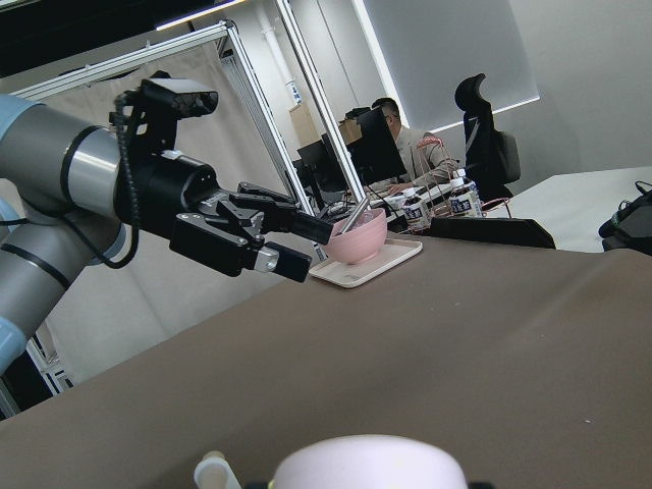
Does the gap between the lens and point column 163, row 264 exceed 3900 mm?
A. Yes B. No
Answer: B
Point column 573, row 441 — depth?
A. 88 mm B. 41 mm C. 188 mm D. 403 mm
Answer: D
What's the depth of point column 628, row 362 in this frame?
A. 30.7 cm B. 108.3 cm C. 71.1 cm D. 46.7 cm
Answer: D
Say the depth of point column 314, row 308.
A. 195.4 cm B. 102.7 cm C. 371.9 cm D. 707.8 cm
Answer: B
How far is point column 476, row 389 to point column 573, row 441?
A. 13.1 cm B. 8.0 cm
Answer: A
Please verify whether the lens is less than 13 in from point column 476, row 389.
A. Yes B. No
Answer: B
